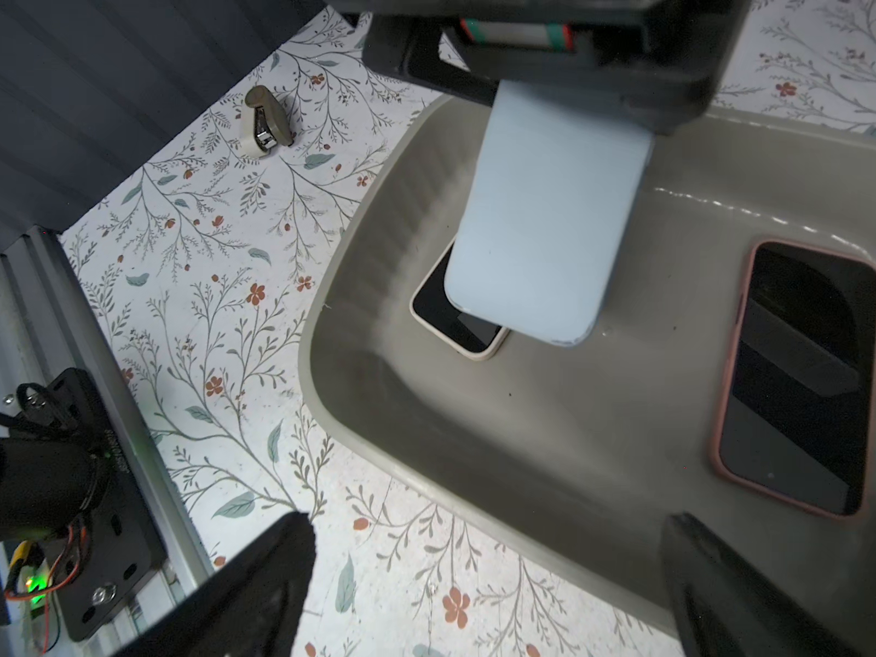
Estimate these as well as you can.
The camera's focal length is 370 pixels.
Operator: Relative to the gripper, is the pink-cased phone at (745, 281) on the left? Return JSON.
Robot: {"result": false}
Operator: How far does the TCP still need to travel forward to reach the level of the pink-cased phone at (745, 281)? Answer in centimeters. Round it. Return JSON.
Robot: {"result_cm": 17}
